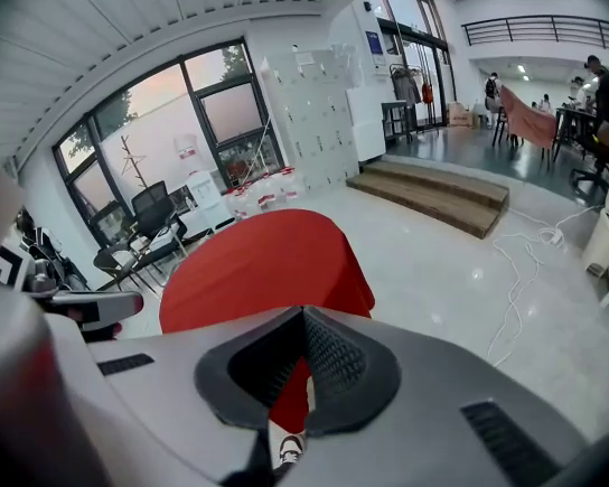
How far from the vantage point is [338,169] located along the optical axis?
208.3 cm

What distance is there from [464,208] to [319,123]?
1.742 metres

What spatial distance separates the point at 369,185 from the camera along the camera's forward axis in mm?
1835

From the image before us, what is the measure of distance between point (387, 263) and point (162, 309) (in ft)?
3.794

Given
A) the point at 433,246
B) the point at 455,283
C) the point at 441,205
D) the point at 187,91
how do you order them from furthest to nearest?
1. the point at 187,91
2. the point at 441,205
3. the point at 433,246
4. the point at 455,283

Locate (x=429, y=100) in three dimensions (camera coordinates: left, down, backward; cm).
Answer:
(-256.6, -286.0, -224.3)

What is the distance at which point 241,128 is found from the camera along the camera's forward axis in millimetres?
2057

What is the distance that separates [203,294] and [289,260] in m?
0.206

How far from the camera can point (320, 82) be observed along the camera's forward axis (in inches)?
57.24

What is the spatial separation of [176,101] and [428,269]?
3.300 m

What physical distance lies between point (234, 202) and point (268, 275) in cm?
181.9

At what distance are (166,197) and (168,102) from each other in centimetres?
149.5

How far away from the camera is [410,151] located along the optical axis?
1917 millimetres

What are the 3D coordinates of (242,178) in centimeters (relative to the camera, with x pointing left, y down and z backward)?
(95.1, -97.4, -237.0)

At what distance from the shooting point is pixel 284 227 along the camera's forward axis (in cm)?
46.6

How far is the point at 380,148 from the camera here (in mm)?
2059

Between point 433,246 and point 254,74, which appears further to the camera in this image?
point 254,74

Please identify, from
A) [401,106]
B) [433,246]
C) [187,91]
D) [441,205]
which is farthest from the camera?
[401,106]

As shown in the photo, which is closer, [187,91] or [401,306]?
[401,306]

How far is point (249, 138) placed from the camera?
2100 millimetres

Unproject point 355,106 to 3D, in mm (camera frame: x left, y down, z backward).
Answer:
(-648, -1718, -1697)

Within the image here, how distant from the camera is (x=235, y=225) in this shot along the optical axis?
583mm
